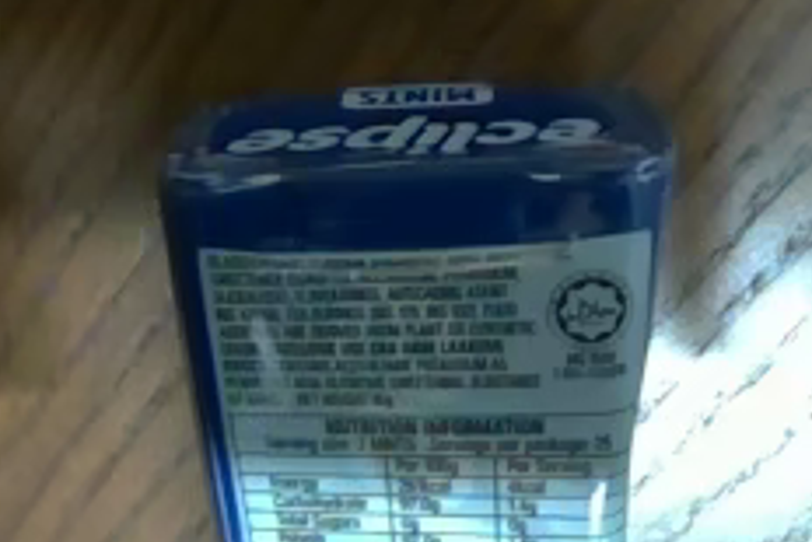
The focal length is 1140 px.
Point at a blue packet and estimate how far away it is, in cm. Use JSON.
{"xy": [414, 222], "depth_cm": 8.3}
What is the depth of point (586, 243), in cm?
8.3
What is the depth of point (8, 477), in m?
0.122
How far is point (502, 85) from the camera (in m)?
0.100
